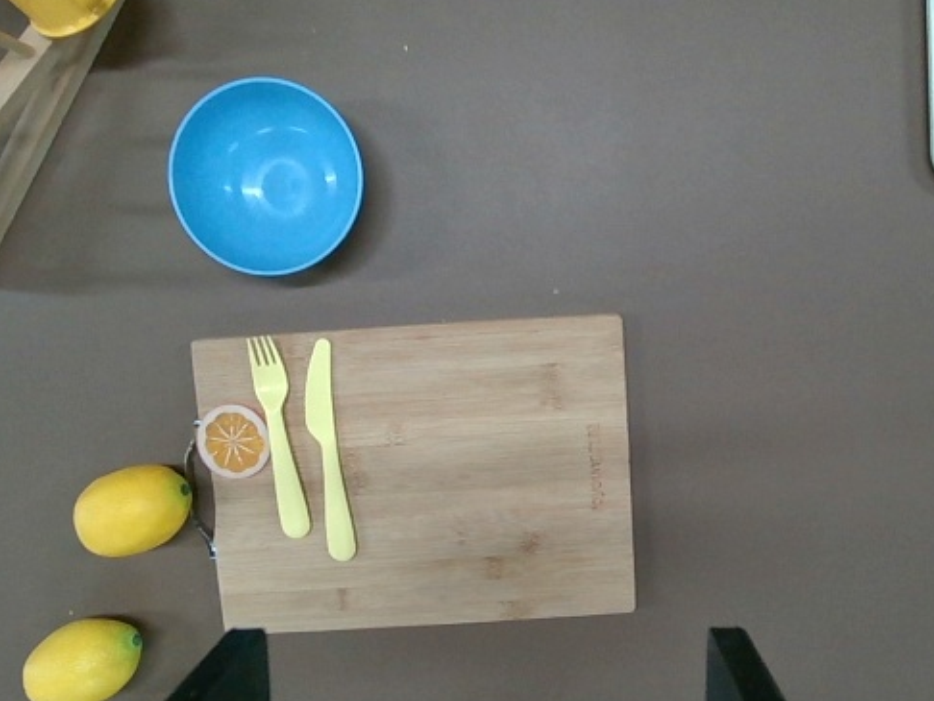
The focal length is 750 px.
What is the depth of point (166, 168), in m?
0.563
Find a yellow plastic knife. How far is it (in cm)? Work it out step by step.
Location: (319, 388)
Opposite edges: (314, 347), (340, 558)
Size in pixels = √((340 − 314)² + (558 − 347)²) = 213 px
True size ≈ 16.6 cm
Depth = focal length × true size / size in pixels = 750 × 16.6 / 213 = 58.5 cm
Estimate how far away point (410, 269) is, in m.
0.571
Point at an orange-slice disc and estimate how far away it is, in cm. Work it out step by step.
Location: (233, 440)
Opposite edges: (196, 441), (268, 441)
Size in pixels = 268 − 196 = 72 px
True size ≈ 5.5 cm
Depth = focal length × true size / size in pixels = 750 × 5.5 / 72 = 57.3 cm
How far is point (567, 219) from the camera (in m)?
0.567
